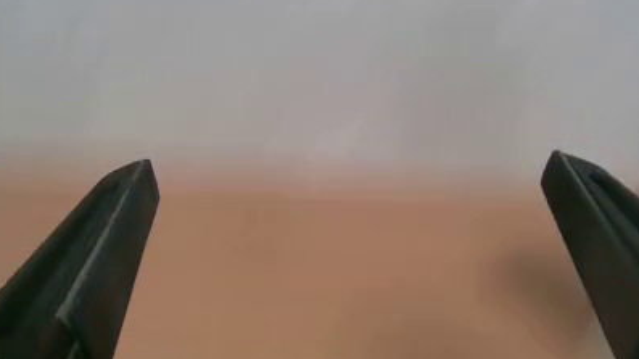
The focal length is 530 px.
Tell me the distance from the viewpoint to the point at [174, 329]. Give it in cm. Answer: It's about 49 centimeters away.
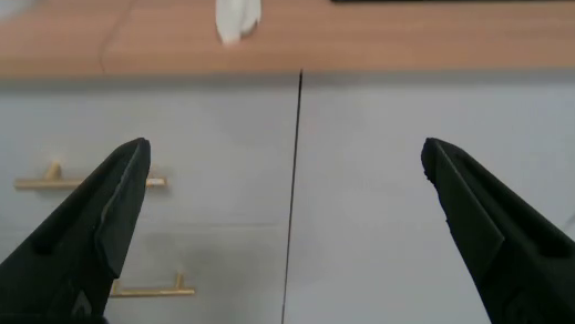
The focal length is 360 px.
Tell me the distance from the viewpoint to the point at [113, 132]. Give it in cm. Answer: It's about 36 centimeters away.
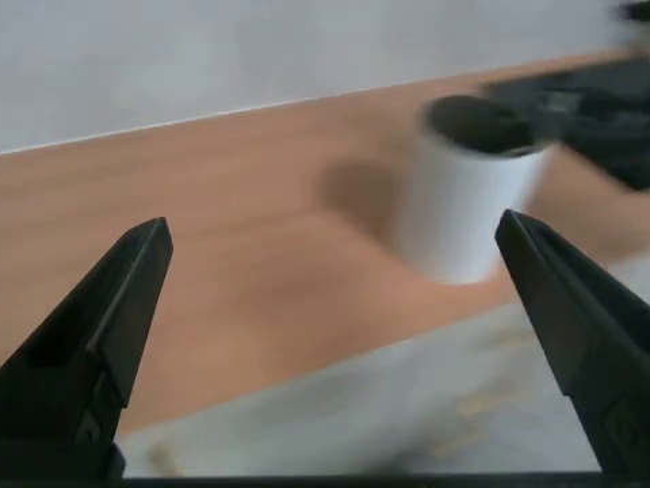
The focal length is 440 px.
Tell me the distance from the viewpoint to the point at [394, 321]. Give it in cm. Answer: It's about 57 centimeters away.
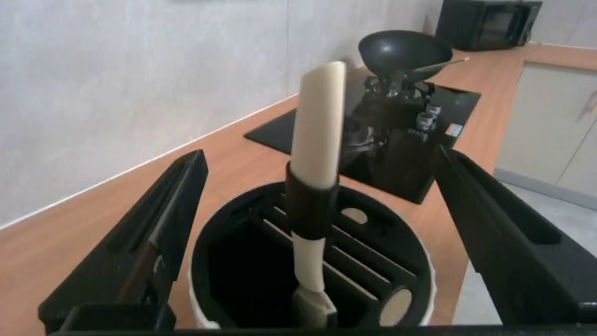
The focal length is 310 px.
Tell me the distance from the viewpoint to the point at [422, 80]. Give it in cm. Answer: It's about 90 centimeters away.
